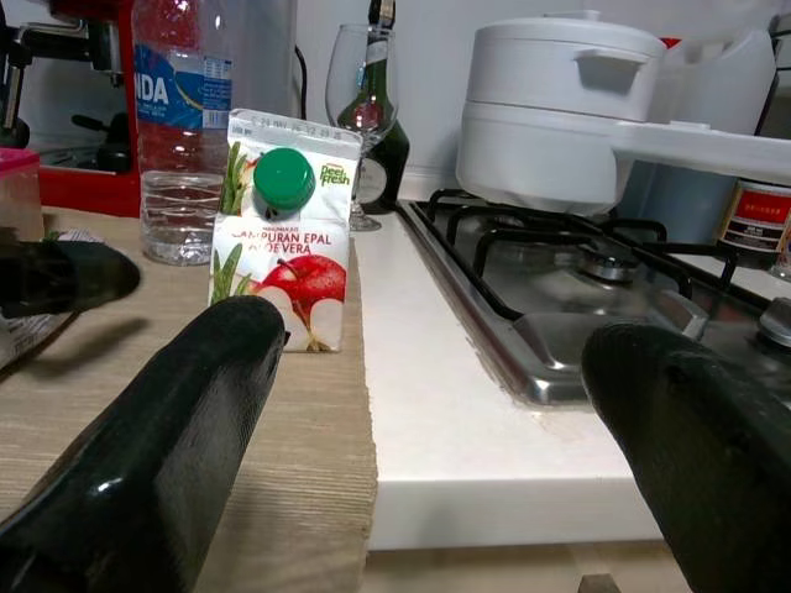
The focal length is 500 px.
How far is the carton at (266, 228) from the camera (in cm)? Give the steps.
True size ≈ 6.3 cm
Endpoints: (215, 223), (349, 238)
Size in pixels = √((349 - 215)² + (238 - 223)²) = 135 px
Distance from the camera = focal length · true size / size in pixels = 500 · 6.3 / 135 = 23.3 cm
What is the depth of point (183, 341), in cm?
7.4
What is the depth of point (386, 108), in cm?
50.8
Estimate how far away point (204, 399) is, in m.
0.065
